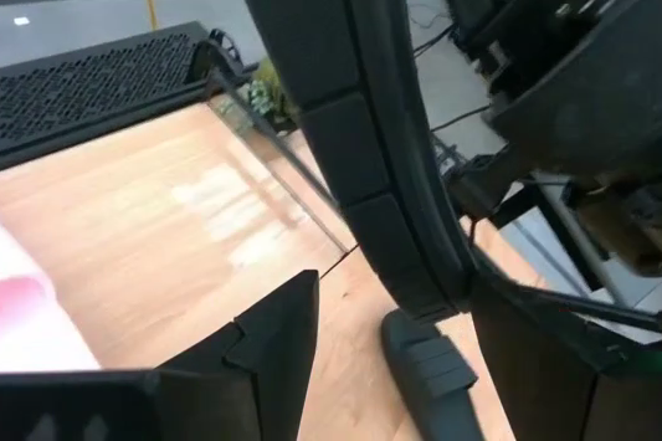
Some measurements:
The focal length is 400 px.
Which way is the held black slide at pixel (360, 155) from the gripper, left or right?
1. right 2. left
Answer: 2
